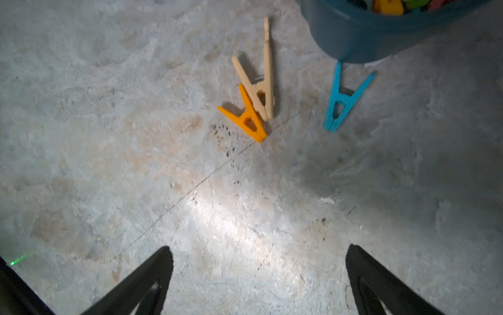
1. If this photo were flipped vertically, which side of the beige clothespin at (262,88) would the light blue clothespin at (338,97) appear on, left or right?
right
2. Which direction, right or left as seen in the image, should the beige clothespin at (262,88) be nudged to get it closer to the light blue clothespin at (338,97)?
right
